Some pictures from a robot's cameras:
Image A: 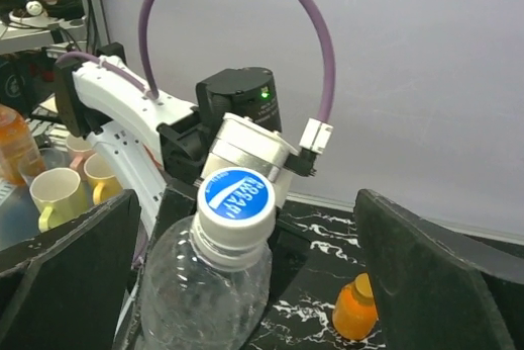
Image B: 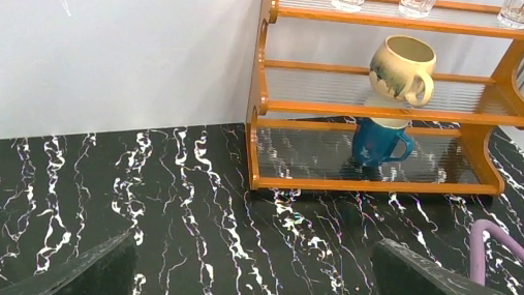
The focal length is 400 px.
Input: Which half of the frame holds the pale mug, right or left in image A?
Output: left
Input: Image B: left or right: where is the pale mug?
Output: right
